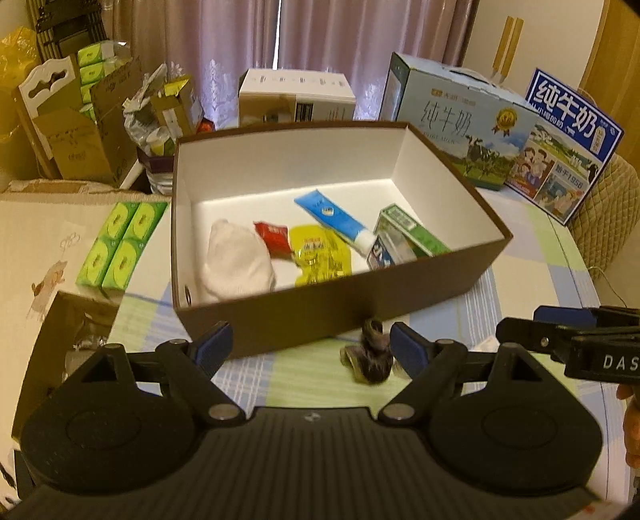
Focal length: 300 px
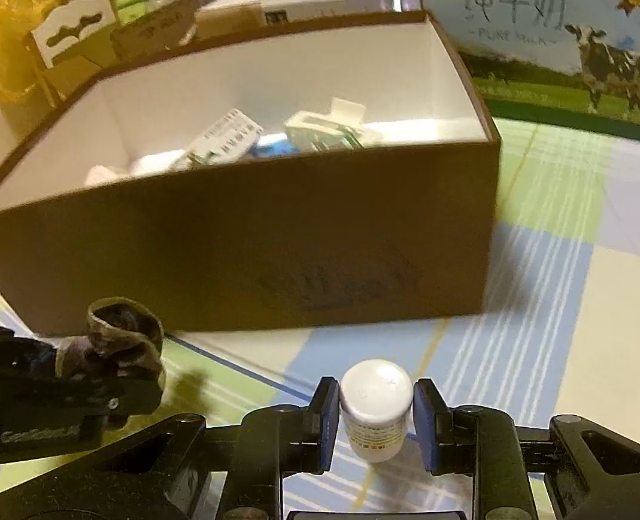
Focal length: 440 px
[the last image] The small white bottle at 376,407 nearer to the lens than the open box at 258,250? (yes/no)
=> Yes.
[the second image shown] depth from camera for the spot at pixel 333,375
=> 8.9 inches.
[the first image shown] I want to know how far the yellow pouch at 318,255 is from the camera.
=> 13.4 inches.
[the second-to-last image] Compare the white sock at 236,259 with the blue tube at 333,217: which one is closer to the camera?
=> The white sock.
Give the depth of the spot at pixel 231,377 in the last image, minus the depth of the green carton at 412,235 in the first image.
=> -3.5 inches.
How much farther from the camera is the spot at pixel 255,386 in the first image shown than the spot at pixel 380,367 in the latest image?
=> 4.9 inches.
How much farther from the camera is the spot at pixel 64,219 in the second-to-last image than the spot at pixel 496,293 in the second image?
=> 17.4 inches.
